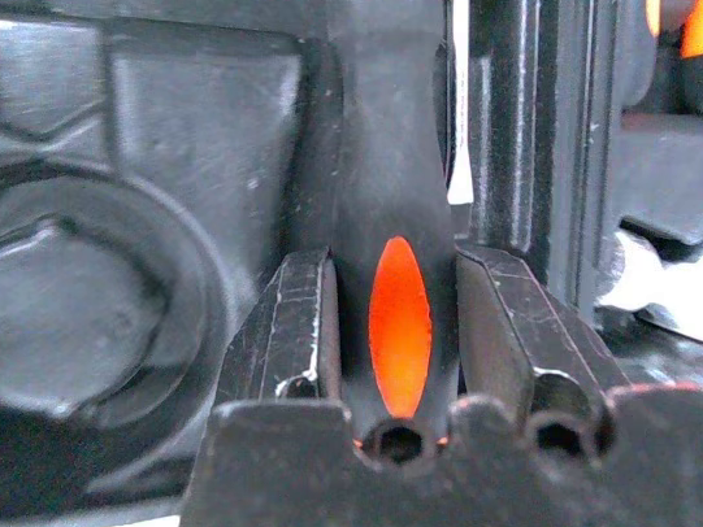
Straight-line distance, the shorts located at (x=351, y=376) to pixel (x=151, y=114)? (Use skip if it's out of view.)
skip
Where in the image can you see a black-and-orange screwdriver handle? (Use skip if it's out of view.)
(x=394, y=186)
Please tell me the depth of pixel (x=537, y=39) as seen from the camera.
Roughly 0.104 meters.
